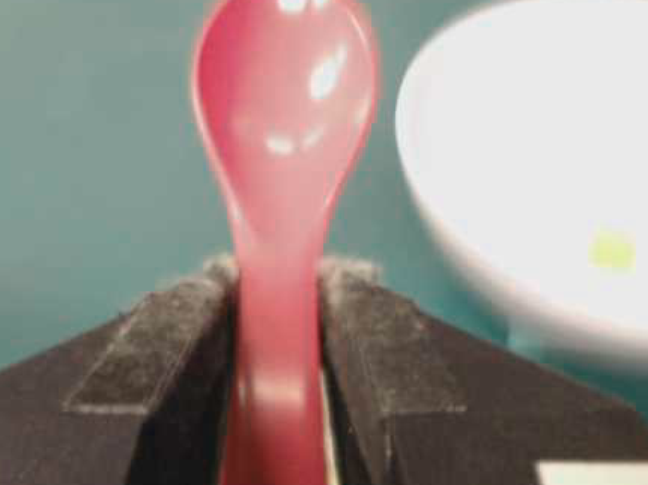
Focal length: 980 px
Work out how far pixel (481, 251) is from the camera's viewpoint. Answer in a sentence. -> The range from the camera to pixel (481, 251) is 27.7 centimetres.
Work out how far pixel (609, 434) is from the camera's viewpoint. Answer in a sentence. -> The range from the camera to pixel (609, 434) is 8.5 centimetres.
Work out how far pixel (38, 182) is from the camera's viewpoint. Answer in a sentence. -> The range from the camera to pixel (38, 182) is 39.3 centimetres.
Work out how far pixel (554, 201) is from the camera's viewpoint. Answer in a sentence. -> The range from the camera to pixel (554, 201) is 36.5 centimetres.
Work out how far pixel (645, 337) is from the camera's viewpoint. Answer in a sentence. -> The range from the camera to pixel (645, 337) is 26.4 centimetres.
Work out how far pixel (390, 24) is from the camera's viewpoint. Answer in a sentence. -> The range from the camera to pixel (390, 24) is 47.6 centimetres.
